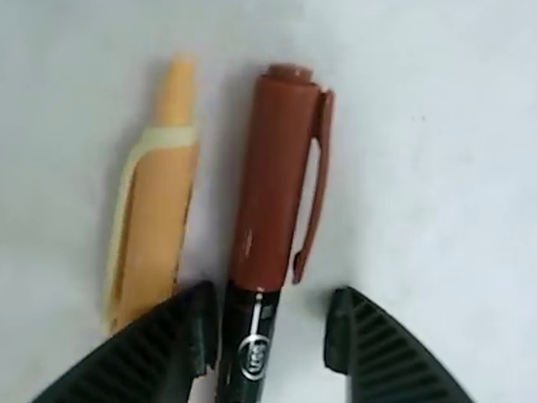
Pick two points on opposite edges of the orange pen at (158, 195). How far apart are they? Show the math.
True size ≈ 1.7 cm
Edges: (119, 189), (190, 201)
Size in the image = √((190 - 119)² + (201 - 189)²) = 72 px
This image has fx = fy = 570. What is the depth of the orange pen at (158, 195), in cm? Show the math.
Depth = focal length · true size / size in the image = 570 · 1.7 / 72 = 13.5 cm
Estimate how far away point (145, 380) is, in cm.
10.6
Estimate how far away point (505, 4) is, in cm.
12.1
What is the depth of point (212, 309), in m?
0.142
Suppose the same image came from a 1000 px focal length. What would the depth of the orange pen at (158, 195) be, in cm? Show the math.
Depth = focal length · true size / size in the image = 1000 · 1.7 / 72 = 23.6 cm
